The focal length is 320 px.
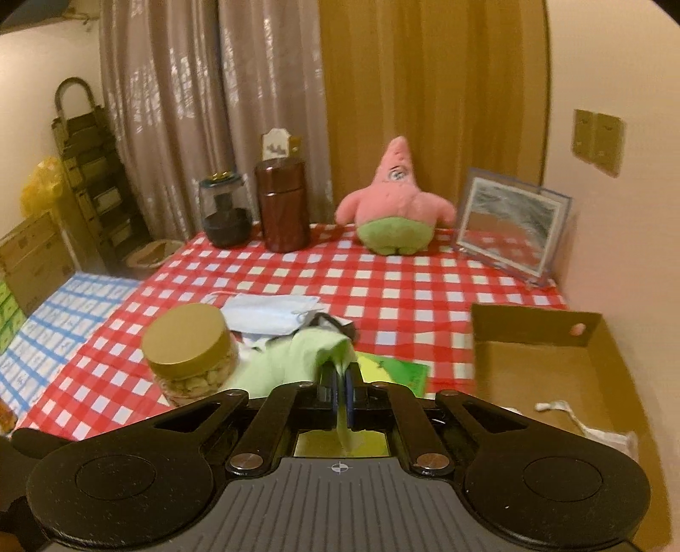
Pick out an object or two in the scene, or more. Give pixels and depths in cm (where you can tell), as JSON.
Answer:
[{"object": "cardboard box", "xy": [548, 365], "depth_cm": 35.6}, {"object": "blue face mask", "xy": [268, 314], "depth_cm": 45.6}, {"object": "green packet", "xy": [395, 370], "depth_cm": 28.8}, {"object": "green cloth", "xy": [293, 361]}]

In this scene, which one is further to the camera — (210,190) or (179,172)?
(179,172)

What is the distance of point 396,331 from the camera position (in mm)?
454

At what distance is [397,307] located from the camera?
49.9 centimetres

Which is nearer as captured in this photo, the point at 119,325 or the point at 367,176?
the point at 119,325

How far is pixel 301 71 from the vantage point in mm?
1285

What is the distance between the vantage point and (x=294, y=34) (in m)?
1.164

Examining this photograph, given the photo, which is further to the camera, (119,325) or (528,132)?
(528,132)

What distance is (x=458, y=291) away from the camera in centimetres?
52.0

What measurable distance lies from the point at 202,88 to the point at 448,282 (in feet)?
5.410

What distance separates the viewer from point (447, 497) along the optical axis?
49 mm

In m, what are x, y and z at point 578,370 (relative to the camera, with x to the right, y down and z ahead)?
(0.330, 0.106, 0.338)

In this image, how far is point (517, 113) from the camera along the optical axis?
52.3 cm

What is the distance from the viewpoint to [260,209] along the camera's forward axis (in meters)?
0.651

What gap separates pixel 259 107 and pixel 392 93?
1.150 meters

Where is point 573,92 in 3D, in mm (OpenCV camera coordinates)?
(431, -371, 371)

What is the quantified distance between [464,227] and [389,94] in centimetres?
32.5

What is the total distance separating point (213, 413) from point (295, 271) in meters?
0.538
